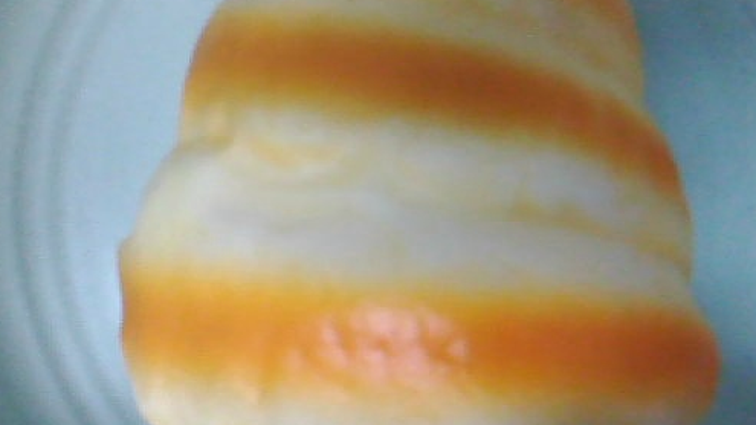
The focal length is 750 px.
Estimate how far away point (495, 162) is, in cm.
7.4
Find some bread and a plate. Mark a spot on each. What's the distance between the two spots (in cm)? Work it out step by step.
Bread: at (420, 271), depth ≈ 7.0 cm
Plate: at (8, 271), depth ≈ 15.5 cm
Difference across the image ≈ 8.2 cm
Depth difference = 15.5 − 7.0 = 8.5 cm
Distance = √(difference across the image² + depth difference²) = √(8.2² + 8.5²) = 11.8 cm
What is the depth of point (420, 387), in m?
0.07
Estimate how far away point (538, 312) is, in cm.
7.1
